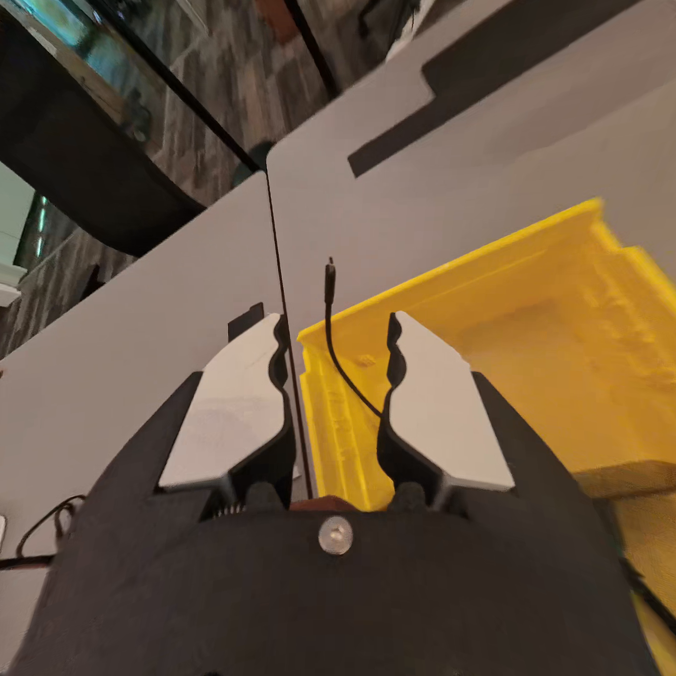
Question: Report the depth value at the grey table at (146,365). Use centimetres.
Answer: 52.5 centimetres

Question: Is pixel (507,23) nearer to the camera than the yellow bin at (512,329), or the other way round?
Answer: the yellow bin at (512,329)

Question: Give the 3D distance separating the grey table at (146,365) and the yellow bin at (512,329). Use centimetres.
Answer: 58.1 centimetres

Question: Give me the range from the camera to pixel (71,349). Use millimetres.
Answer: 710 millimetres

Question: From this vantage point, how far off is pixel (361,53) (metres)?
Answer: 1.564 metres

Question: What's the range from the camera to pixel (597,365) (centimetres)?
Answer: 20.9 centimetres

